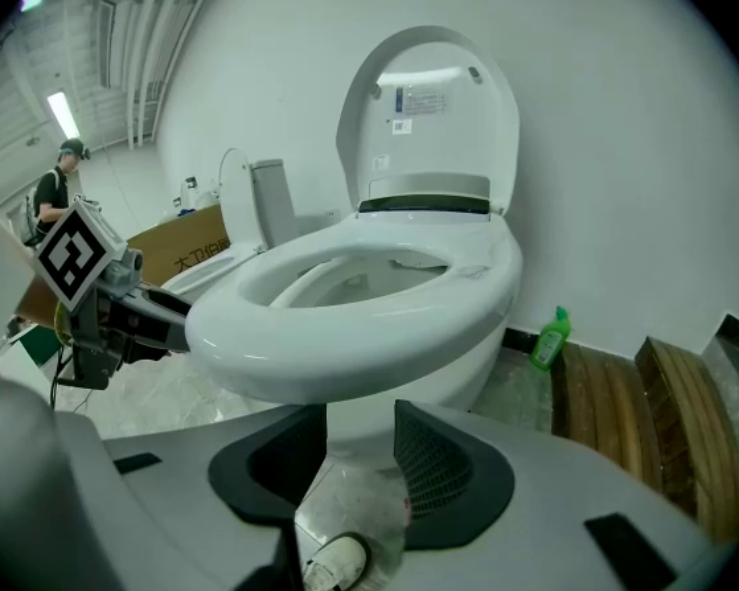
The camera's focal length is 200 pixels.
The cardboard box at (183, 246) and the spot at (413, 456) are 1222 millimeters apart.
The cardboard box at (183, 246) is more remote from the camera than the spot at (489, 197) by 373 millimeters.
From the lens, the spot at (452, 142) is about 384 millimeters away.
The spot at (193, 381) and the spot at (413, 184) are 1097 millimeters apart.
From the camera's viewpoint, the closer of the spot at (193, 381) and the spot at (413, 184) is the spot at (413, 184).
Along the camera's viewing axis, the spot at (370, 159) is 487 millimeters out.
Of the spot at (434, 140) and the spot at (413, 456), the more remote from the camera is the spot at (434, 140).
